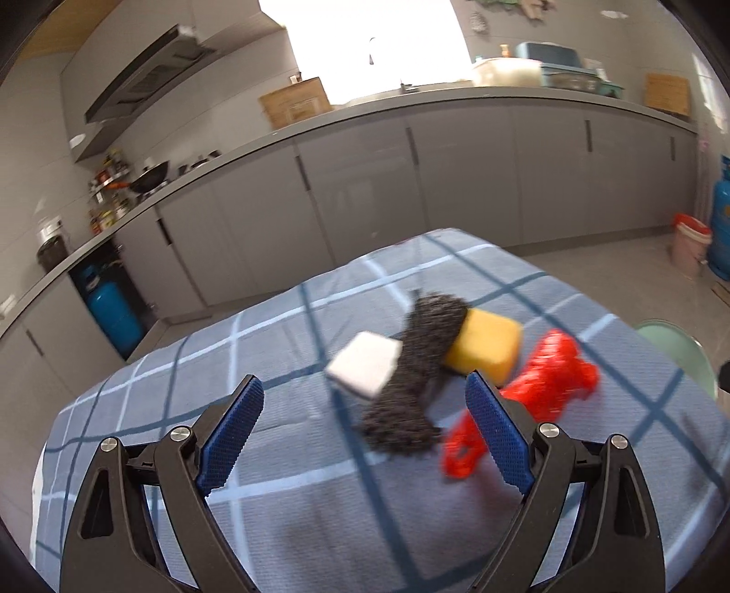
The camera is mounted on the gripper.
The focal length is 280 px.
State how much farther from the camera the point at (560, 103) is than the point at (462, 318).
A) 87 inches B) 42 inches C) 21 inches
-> C
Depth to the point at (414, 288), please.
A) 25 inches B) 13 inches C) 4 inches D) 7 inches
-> B
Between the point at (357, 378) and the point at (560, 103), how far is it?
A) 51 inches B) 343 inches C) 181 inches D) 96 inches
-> A
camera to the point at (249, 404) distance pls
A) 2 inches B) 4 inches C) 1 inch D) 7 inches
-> B
